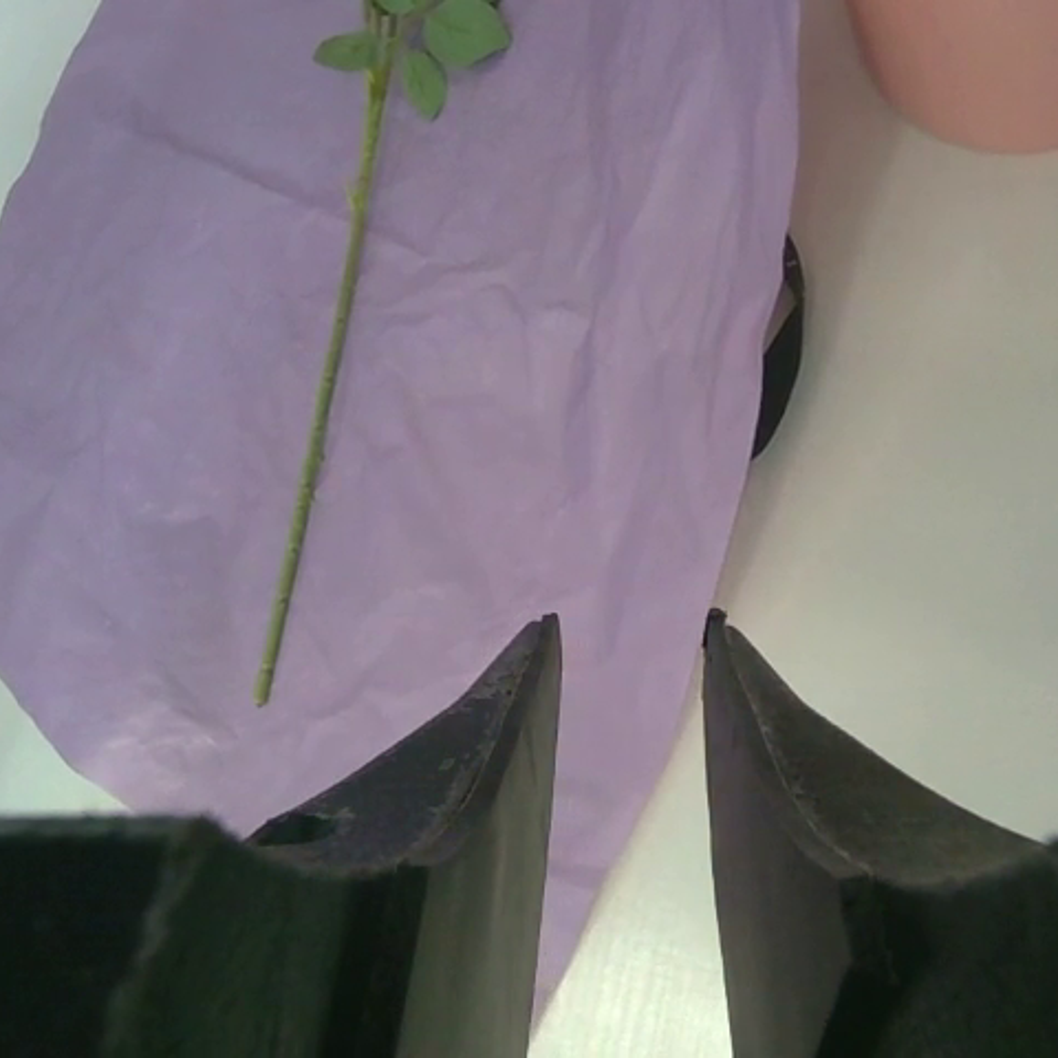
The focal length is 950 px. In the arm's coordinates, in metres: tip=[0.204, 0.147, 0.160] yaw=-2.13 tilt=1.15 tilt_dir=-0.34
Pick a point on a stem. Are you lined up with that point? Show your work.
Stem: pixel (389, 45)
Spot straight below the gripper: (864, 679)
Gap right in the picture ≈ -0.204 m
Gap up in the picture ≈ 0.291 m
Picture right, in the arm's axes = (cos(yaw), sin(yaw)) = (cos(-2.13), sin(-2.13)) = (-0.531, -0.848)
Picture up, in the arm's axes = (-sin(yaw), cos(yaw)) = (0.848, -0.531)
Move = gap right × picture right + gap up × picture up = -0.204 × (-0.531, -0.848) + 0.291 × (0.848, -0.531) = (0.355, 0.018) m
Target = tip + move = (0.204, 0.147) + (0.355, 0.018) = (0.559, 0.165) m
Length of the move = √(0.355² + 0.018²) = 0.355 m
Lined up (within 0.02 m)? 0.355 ≥ 0.02, so no
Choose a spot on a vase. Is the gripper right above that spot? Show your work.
Vase: pixel (1012, 76)
Spot straight below the gripper: (864, 679)
Gap right in the picture ≈ 0.059 m
Gap up in the picture ≈ 0.163 m
Picture right, in the arm's axes = (cos(yaw), sin(yaw)) = (cos(-2.13), sin(-2.13)) = (-0.531, -0.848)
Picture up, in the arm's axes = (-sin(yaw), cos(yaw)) = (0.848, -0.531)
Move = gap right × picture right + gap up × picture up = 0.059 × (-0.531, -0.848) + 0.163 × (0.848, -0.531) = (0.107, -0.137) m
Target = tip + move = (0.204, 0.147) + (0.107, -0.137) = (0.311, 0.010) m
Length of the move = √(0.107² + (-0.137)²) = 0.174 m
Lined up (within 0.02 m)? 0.174 ≥ 0.02, so no
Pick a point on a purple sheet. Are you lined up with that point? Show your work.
Purple sheet: pixel (65, 461)
Spot straight below the gripper: (864, 679)
Gap right in the picture ≈ -0.393 m
Gap up in the picture ≈ 0.115 m
Picture right, in the arm's axes = (cos(yaw), sin(yaw)) = (cos(-2.13), sin(-2.13)) = (-0.531, -0.848)
Picture up, in the arm's axes = (-sin(yaw), cos(yaw)) = (0.848, -0.531)
Move = gap right × picture right + gap up × picture up = -0.393 × (-0.531, -0.848) + 0.115 × (0.848, -0.531) = (0.306, 0.272) m
Target = tip + move = (0.204, 0.147) + (0.306, 0.272) = (0.510, 0.419) m
Length of the move = √(0.306² + 0.272²) = 0.409 m
Lined up (within 0.02 m)? 0.409 ≥ 0.02, so no
